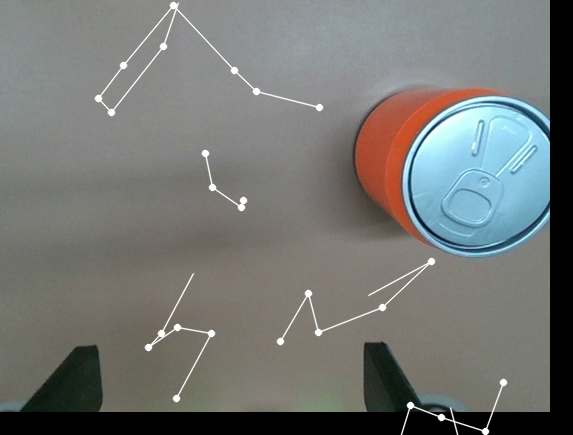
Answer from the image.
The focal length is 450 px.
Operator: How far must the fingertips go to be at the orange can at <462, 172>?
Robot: About 36.6 centimeters.
